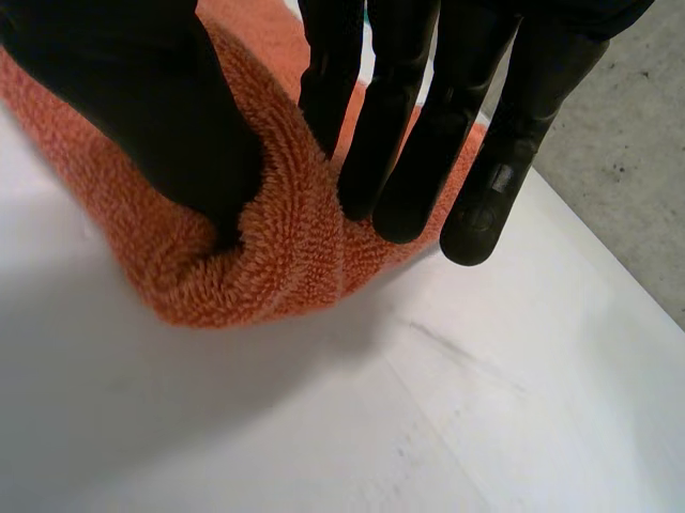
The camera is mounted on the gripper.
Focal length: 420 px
Which one is less deep in the scene, pixel (x=641, y=409) or pixel (x=497, y=435)? Pixel (x=497, y=435).
Which one is less deep in the scene, pixel (x=396, y=457) or pixel (x=592, y=131)? Pixel (x=396, y=457).
Which one is less deep in the scene, pixel (x=423, y=459) or pixel (x=618, y=126)? Pixel (x=423, y=459).
